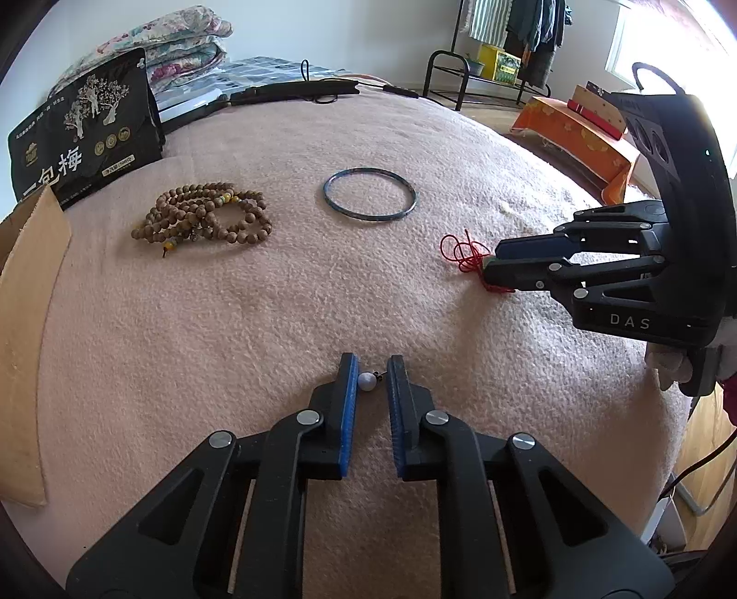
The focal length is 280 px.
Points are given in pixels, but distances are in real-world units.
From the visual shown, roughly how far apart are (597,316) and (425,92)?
2095mm

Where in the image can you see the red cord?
(463, 254)

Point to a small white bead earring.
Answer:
(367, 381)

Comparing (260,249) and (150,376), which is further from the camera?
(260,249)

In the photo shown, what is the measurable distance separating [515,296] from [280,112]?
14.50 inches

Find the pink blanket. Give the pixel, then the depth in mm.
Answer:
[258,303], 138 mm

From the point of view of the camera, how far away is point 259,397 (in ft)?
0.359

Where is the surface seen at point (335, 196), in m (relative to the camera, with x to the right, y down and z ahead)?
(-0.025, -0.068, 0.197)

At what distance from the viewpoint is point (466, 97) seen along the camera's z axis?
1.746 m

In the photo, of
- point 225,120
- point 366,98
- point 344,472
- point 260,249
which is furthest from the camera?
point 366,98

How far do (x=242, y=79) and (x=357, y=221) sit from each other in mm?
755

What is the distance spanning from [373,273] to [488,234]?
3.83 inches

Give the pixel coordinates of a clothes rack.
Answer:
(506,41)

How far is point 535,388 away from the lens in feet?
0.403

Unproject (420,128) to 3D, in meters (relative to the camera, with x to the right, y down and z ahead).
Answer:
(0.062, -0.200, 0.308)

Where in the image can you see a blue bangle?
[369,196]

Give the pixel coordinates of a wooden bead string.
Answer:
(205, 216)

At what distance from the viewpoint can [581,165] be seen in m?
1.133

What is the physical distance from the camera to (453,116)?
0.368 m

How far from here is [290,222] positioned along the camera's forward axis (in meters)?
0.177

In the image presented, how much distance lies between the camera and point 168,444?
0.088 metres

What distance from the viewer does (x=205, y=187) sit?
0.629 feet

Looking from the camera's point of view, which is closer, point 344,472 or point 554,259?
point 344,472
